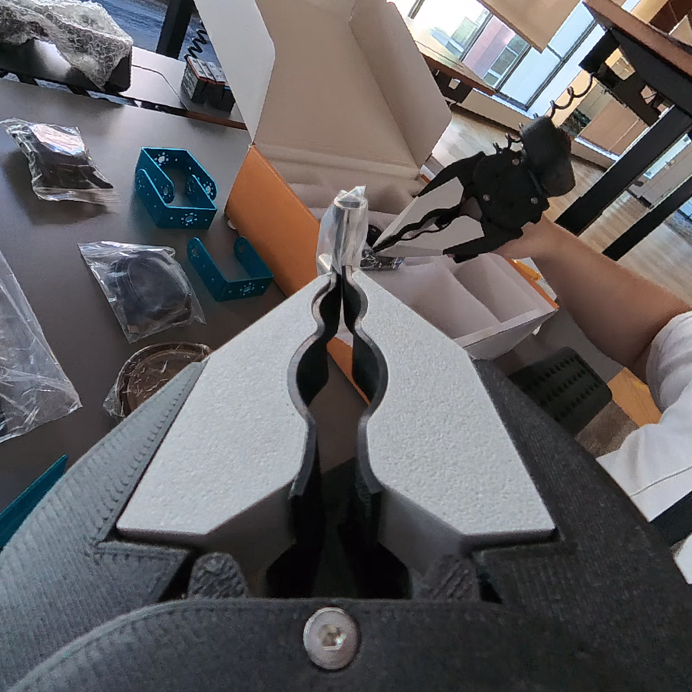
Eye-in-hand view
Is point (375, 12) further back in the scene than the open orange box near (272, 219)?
yes
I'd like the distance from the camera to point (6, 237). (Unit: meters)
0.336
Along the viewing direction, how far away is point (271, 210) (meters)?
0.447
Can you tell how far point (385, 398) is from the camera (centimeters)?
8.8
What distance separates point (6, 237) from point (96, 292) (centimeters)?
7.4
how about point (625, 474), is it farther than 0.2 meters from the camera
yes
